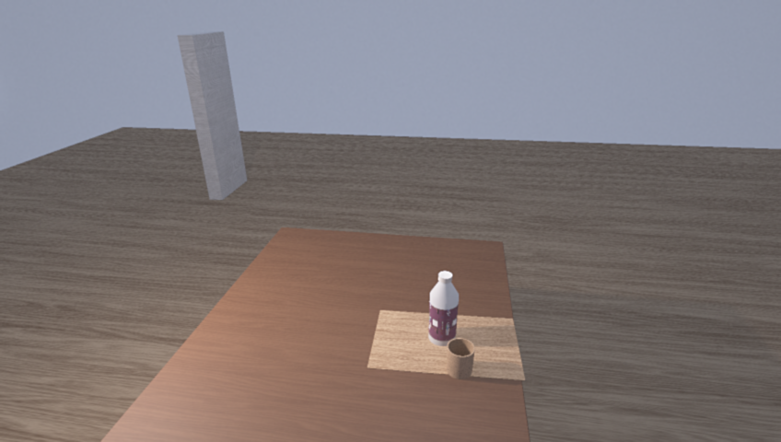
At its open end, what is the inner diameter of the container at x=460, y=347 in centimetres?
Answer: Roughly 5.5cm.
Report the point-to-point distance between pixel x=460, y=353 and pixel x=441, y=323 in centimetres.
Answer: Roughly 7.7cm.
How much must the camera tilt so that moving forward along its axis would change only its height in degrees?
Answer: Roughly 64°.
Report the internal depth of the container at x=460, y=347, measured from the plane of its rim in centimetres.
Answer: Roughly 6.1cm.
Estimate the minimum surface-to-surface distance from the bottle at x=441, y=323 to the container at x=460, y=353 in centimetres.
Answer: Roughly 4.9cm.
